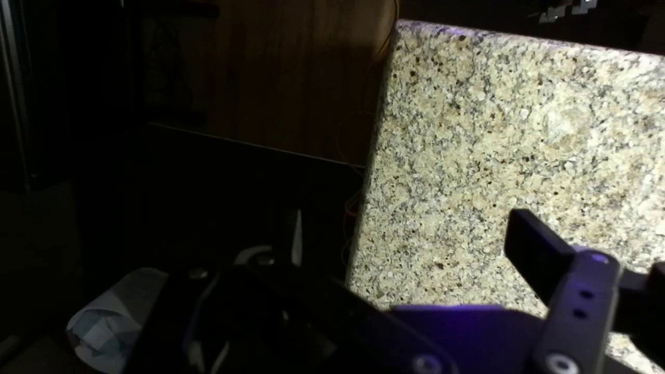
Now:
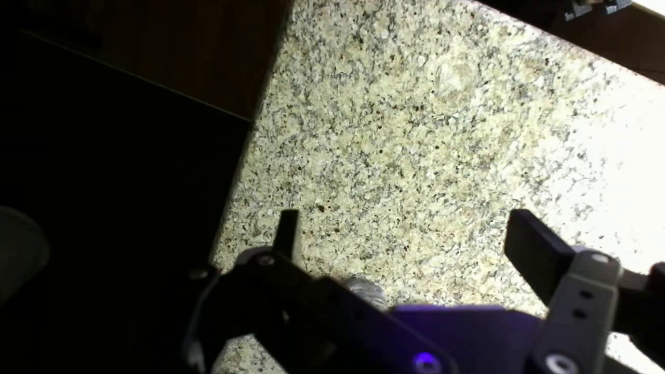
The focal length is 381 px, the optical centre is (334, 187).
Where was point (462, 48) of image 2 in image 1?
[568, 93]
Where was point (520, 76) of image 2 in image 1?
[642, 108]
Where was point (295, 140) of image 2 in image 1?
[405, 206]
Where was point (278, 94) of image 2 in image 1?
[384, 168]
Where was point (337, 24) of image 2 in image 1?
[432, 97]
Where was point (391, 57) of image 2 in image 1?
[492, 116]
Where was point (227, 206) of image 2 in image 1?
[349, 272]
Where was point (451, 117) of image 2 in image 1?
[567, 162]
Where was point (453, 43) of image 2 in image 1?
[557, 90]
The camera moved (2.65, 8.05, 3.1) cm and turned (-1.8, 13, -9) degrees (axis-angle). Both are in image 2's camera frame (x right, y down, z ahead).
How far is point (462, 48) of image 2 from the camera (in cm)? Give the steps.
Same point in image 1: (568, 93)
Lens distortion: small
Without the rotation = (568, 93) rotated by (1.8, -13, 9) degrees = (474, 119)
Shift in y = 119 − 48 = 71 px
Pixels from centre = 119 − 187 = -68 px
Depth = (focal length × move down − pixels from centre × move ahead) / shift = (381 × 8.05 − (-68) × 3.1) / 71 = (3067.05 − (-210.8)) / 71 = 3277.85 / 71 = 46.2 cm
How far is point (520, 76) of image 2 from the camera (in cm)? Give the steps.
Same point in image 1: (642, 108)
Lens distortion: small
Without the rotation = (642, 108) rotated by (1.8, -13, 9) degrees = (528, 144)
Shift in y = 144 − 76 = 68 px
Pixels from centre = 144 − 187 = -43 px
Depth = (focal length × move down − pixels from centre × move ahead) / shift = (381 × 8.05 − (-43) × 3.1) / 68 = (3067.05 − (-133.3)) / 68 = 3200.35 / 68 = 47.1 cm
